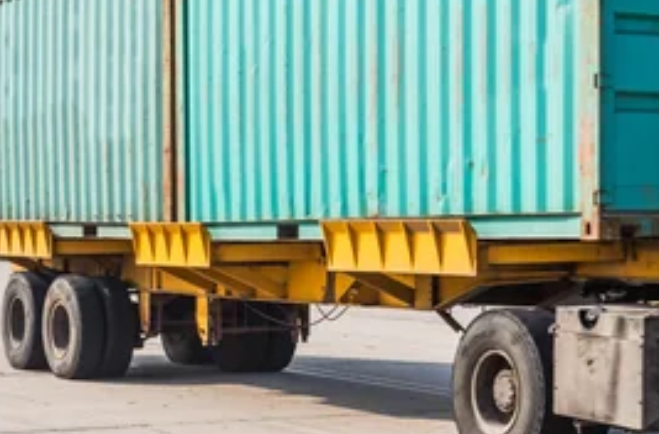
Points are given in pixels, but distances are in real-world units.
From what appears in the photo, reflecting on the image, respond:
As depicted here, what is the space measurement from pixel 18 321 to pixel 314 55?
19.5ft

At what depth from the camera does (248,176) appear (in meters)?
13.0

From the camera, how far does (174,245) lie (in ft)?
45.8

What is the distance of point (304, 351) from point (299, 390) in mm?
3857

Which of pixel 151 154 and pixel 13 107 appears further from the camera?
pixel 13 107

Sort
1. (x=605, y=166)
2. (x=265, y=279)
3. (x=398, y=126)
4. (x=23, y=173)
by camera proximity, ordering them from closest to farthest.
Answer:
(x=605, y=166), (x=398, y=126), (x=265, y=279), (x=23, y=173)

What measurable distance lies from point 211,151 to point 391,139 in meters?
2.65

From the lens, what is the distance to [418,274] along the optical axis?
37.0 feet

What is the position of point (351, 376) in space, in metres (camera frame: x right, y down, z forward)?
(0.21, 1.49, 15.71)

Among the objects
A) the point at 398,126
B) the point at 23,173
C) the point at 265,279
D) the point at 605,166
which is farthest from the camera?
the point at 23,173

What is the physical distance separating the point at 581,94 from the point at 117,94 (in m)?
6.62

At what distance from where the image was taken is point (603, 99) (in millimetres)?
9248

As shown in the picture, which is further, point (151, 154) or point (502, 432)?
point (151, 154)

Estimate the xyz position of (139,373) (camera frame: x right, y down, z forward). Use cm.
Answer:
(-180, 148, 1592)

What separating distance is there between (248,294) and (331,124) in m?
2.18

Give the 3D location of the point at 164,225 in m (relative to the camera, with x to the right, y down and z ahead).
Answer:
(-1.39, 0.07, 14.02)

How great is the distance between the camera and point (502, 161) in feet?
33.2

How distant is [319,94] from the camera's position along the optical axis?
39.6 feet

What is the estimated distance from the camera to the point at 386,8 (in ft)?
37.0

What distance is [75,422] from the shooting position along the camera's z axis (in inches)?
484

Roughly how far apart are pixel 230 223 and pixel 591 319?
14.6 feet

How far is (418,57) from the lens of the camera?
432 inches

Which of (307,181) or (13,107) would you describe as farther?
(13,107)
